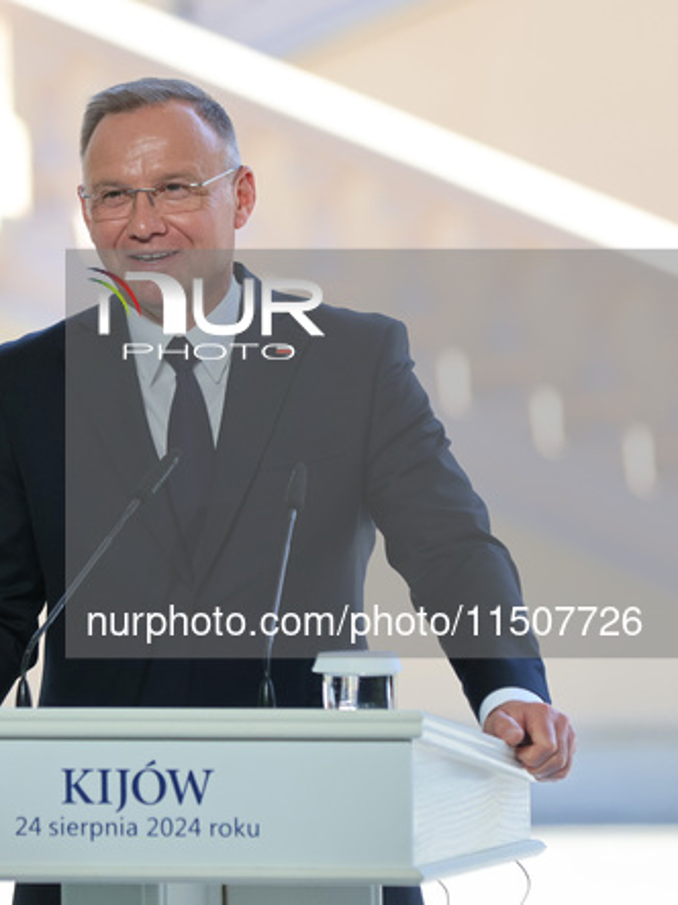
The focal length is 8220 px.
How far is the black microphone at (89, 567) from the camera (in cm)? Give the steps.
Opposite edges: (166, 454), (14, 706)
Actual size parallel to the image plane ≈ 28.6 cm
Size in pixels = sqrt((166 - 14)^2 + (706 - 454)^2) = 294 px
Depth = focal length * actual size / size in pixels = 8220 * 28.6 / 294 = 799.6 cm
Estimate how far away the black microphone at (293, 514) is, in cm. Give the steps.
Opposite edges: (299, 464), (265, 708)
Actual size parallel to the image plane ≈ 23.8 cm
Size in pixels = sqrt((299 - 265)^2 + (708 - 464)^2) = 246 px
Depth = focal length * actual size / size in pixels = 8220 * 23.8 / 246 = 795.3 cm
